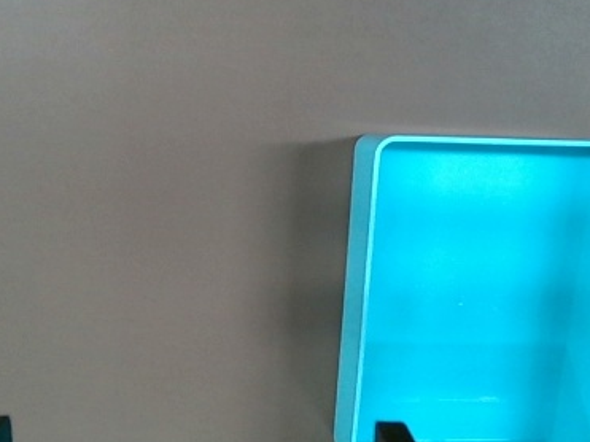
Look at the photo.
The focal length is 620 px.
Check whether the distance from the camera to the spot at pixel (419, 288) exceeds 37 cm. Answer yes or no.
Yes.
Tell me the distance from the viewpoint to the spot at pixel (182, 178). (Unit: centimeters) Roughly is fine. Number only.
53
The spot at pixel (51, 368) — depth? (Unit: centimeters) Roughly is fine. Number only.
55
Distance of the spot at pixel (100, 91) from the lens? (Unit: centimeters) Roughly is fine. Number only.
50
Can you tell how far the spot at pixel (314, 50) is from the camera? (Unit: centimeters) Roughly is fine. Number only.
52
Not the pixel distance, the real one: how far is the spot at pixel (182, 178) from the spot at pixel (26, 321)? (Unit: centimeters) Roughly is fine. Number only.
19
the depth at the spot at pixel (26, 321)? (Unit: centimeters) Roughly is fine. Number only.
54
